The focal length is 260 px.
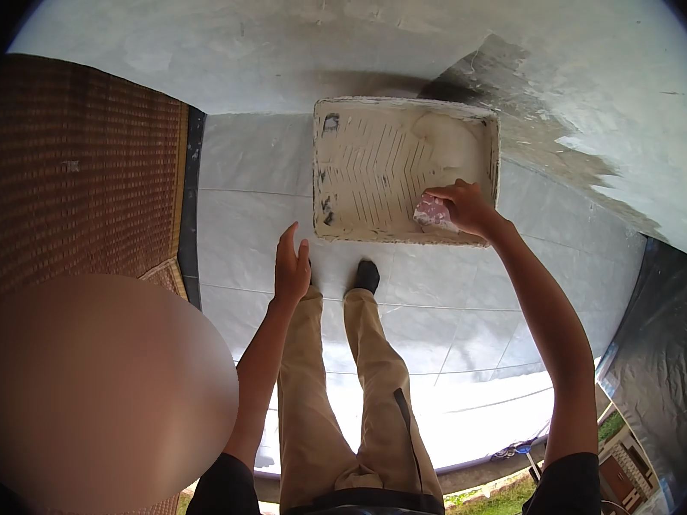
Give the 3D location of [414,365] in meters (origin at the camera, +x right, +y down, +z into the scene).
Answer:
(0.347, 0.530, 1.190)

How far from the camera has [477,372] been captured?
1255 mm

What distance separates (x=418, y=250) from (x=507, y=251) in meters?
0.69

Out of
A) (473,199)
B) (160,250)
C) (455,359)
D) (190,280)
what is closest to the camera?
(473,199)

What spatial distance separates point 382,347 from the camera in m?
0.79

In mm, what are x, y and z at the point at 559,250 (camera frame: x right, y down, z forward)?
(1119, -44, 1031)

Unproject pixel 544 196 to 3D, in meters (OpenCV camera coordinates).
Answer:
(0.966, -0.302, 0.976)

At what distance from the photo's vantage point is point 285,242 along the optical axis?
50.0 centimetres

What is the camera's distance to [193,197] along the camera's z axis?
37.25 inches

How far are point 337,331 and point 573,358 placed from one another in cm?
98.7

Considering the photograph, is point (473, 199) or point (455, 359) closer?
point (473, 199)

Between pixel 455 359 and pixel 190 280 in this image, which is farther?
pixel 455 359

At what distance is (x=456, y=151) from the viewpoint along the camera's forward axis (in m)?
0.48

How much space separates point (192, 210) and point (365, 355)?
34.84 inches

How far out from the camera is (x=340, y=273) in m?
1.03

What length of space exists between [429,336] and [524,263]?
92.2 centimetres

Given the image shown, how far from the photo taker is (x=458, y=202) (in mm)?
392

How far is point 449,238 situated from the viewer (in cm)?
48.5

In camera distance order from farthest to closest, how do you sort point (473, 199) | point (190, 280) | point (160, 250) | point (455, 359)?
point (455, 359)
point (190, 280)
point (160, 250)
point (473, 199)

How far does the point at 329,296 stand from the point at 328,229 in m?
0.59

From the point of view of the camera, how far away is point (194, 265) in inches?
39.86

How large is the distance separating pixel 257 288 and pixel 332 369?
20.47 inches
